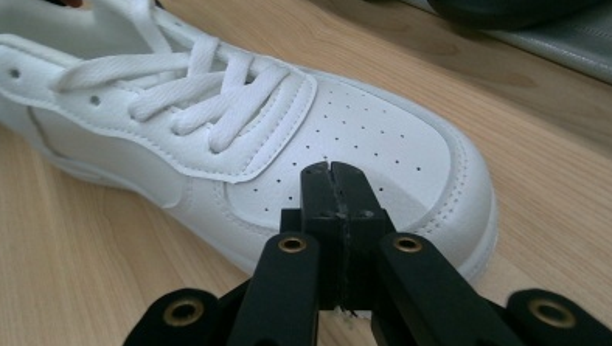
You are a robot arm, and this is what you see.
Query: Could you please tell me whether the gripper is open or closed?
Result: It is closed.
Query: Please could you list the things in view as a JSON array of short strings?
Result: ["white sneaker", "white shoelaces", "black gripper", "light wood-grain surface", "dark object at the top right", "grey strip at the top right"]
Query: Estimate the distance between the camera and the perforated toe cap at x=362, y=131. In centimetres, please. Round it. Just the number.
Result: 13
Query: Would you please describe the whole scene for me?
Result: A white lace-up sneaker with small perforations on its toe rests on a light wood-grain surface. A black gripper with brass-coloured ringed joints reaches in from the bottom of the view, in front of the shoe. Part of a dark object and a grey strip can be seen in the top right corner.
